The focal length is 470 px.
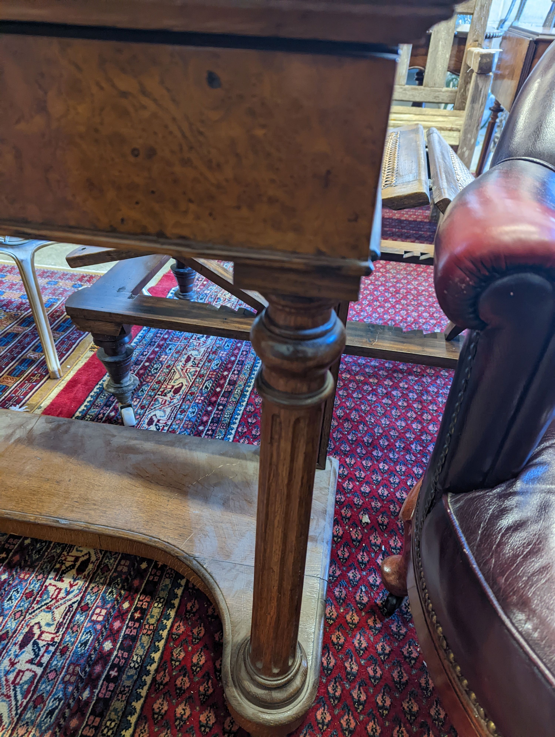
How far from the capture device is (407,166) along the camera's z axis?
109 cm

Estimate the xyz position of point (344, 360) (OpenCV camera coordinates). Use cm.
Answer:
(24, -3, 165)

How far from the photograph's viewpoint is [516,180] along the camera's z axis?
2.05 feet

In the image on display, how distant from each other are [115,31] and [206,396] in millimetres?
1227

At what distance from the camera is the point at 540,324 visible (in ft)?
1.72

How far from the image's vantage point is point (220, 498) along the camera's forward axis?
972 mm

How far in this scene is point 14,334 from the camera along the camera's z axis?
5.59 feet

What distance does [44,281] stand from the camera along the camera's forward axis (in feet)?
6.61

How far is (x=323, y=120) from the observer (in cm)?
28

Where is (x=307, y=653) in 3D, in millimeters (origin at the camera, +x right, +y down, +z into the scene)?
(49, 463, 756)

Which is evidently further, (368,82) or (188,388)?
(188,388)

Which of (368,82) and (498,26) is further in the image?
(498,26)

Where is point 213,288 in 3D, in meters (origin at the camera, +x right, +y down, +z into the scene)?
(-0.27, -0.34, 1.96)

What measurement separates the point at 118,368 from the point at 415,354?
771 millimetres

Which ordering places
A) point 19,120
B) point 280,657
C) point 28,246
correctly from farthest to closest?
point 28,246 → point 280,657 → point 19,120

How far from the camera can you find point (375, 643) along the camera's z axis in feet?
2.93

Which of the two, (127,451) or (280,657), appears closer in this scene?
(280,657)

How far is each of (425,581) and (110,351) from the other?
2.98ft

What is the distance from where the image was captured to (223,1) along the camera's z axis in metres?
0.26

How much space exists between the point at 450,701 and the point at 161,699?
51 centimetres

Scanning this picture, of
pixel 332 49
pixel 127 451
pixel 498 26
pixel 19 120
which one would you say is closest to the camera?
pixel 332 49

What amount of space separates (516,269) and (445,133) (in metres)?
2.08

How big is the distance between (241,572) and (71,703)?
1.18 feet
